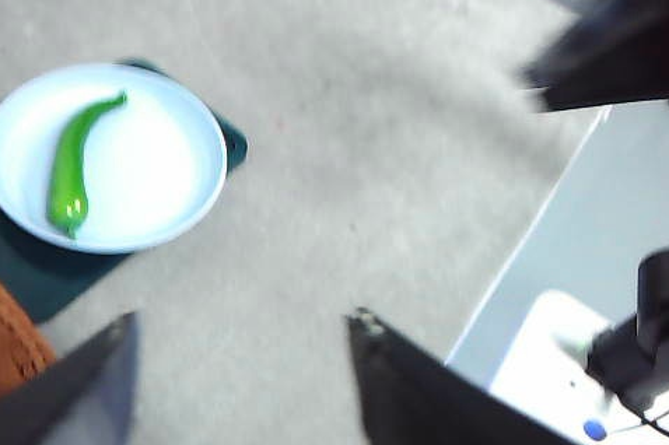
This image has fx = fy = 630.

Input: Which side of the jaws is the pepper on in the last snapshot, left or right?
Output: left
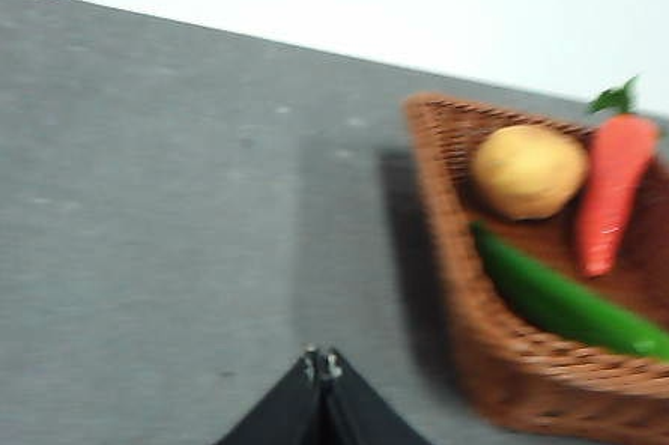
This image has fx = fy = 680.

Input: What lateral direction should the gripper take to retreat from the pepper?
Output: left
